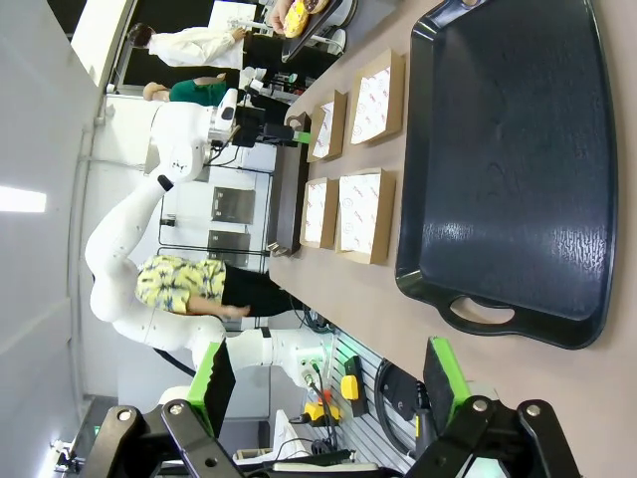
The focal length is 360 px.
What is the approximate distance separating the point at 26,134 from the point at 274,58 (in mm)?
1867

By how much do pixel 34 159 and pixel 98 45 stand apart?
1.802 meters

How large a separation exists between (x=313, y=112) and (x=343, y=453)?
83.5 centimetres

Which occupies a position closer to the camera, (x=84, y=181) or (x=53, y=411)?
(x=53, y=411)

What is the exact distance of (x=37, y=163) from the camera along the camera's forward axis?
2129 millimetres

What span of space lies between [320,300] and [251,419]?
4.306 meters

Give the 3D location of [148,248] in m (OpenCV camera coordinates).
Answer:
(-1.958, 0.016, 3.736)

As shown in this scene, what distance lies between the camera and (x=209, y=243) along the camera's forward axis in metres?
3.972

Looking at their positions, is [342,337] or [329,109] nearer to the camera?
[329,109]

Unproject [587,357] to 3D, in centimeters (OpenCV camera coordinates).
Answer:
(21.0, 8.8, 22.4)

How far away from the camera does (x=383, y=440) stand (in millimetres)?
718

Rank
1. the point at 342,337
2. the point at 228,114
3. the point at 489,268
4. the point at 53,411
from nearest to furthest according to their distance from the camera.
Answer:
the point at 489,268 → the point at 228,114 → the point at 342,337 → the point at 53,411

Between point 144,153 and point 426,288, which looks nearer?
point 426,288

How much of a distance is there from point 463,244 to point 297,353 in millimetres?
749

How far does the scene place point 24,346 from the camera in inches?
80.83

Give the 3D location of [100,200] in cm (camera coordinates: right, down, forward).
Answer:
(-244.4, -50.7, 341.7)

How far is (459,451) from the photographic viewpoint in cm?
7.0

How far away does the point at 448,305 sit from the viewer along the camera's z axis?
36.4 cm

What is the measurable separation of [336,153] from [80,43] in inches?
158.20

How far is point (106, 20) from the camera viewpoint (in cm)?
294.7

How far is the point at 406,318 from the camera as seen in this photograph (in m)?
0.465

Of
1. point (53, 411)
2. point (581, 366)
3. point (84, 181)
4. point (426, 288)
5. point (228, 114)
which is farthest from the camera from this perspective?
point (84, 181)

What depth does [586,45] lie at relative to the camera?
0.221 m
